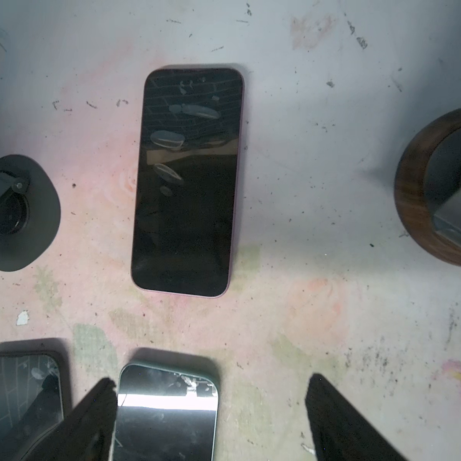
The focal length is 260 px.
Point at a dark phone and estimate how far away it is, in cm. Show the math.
Pixel: (192, 101)
Endpoints: (137, 176), (236, 183)
Span in the image = sqrt((236 - 137)^2 + (183 - 176)^2) = 99 px
True span ≈ 7.0 cm
Distance from the camera = focal length * true span / span in the image = 260 * 7.0 / 99 = 18.4 cm
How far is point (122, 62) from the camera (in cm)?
19.8
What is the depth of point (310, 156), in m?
0.18
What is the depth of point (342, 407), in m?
0.07
